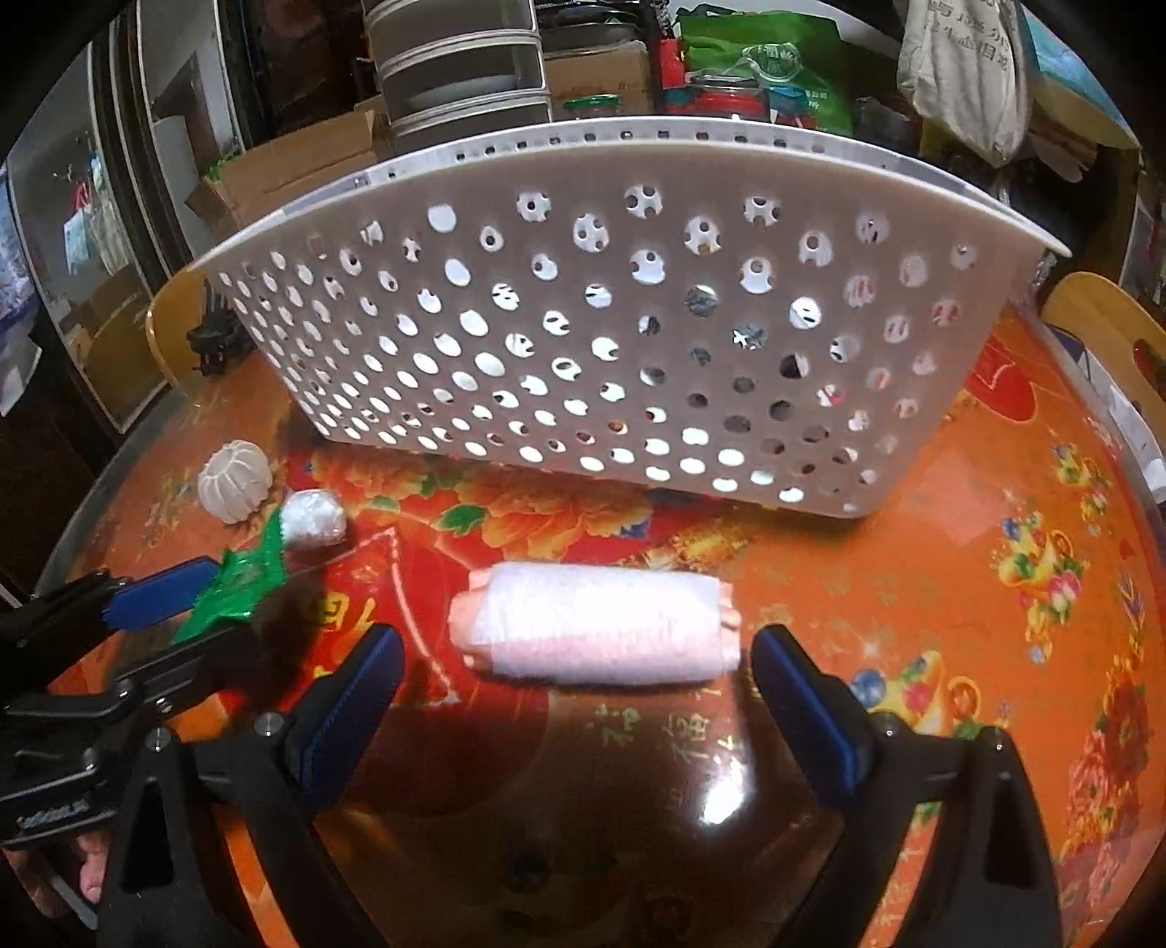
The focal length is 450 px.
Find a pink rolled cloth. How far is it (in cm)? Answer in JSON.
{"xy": [605, 622], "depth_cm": 10.9}
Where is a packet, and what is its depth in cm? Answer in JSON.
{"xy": [245, 580], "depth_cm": 11.7}
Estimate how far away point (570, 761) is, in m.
0.113
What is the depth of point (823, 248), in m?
0.067
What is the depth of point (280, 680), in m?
0.135
